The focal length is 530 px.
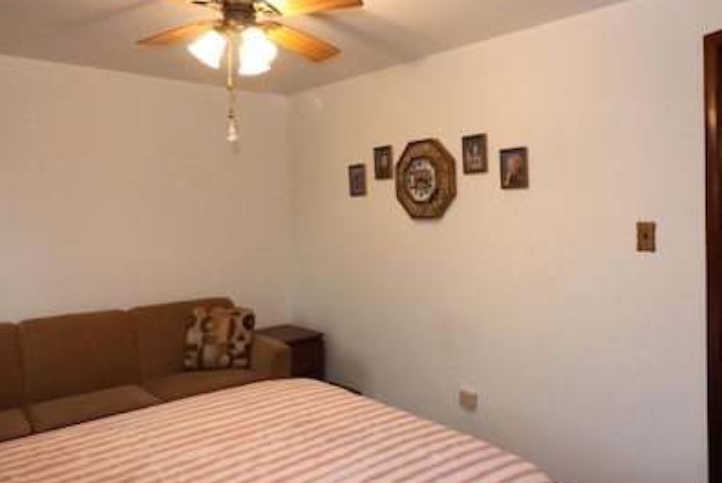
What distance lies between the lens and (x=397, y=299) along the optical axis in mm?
3430

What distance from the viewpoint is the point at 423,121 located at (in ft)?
10.3

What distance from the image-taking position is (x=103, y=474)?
184 centimetres

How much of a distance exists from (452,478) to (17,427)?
6.99 feet

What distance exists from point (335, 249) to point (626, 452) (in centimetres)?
231

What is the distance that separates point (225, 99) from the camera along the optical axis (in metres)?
3.93

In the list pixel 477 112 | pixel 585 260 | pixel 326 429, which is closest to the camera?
pixel 326 429

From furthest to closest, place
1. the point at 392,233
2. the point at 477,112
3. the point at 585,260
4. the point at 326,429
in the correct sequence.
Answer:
the point at 392,233, the point at 477,112, the point at 585,260, the point at 326,429

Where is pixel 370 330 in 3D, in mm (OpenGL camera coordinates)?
(83, -605, -3670)

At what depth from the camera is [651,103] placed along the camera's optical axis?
2089mm

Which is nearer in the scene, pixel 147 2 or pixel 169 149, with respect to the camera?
pixel 147 2

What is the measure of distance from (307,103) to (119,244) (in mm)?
1601

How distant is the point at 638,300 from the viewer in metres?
2.18

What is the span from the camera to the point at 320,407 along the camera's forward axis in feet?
7.35

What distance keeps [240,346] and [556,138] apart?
225 centimetres

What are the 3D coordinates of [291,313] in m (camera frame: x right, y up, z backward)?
(-0.53, -0.58, -4.38)

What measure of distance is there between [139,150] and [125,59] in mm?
618

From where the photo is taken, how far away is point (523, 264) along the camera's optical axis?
2640mm

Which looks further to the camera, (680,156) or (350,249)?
(350,249)

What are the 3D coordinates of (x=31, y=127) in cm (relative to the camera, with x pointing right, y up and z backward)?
(-186, 67, -331)

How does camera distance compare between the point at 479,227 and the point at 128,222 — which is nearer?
the point at 479,227

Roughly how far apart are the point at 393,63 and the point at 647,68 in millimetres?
1553

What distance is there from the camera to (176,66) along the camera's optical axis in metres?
3.41
